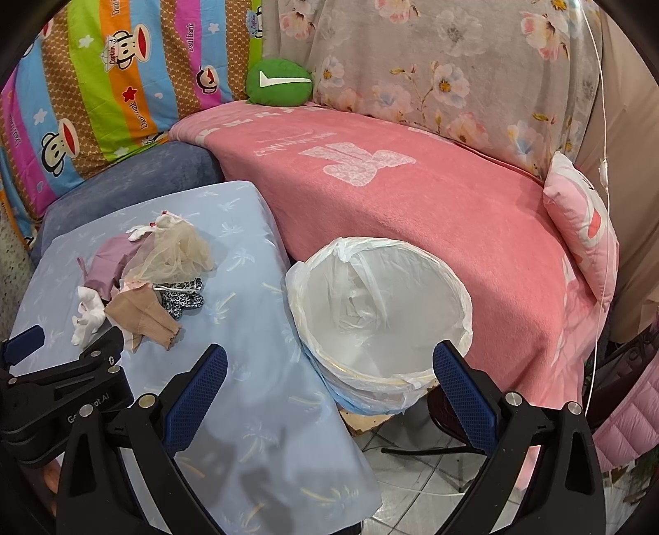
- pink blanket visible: true
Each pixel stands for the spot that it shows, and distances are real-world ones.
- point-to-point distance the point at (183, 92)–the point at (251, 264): 103.4 cm
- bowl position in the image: not in view
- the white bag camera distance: 51.5 cm
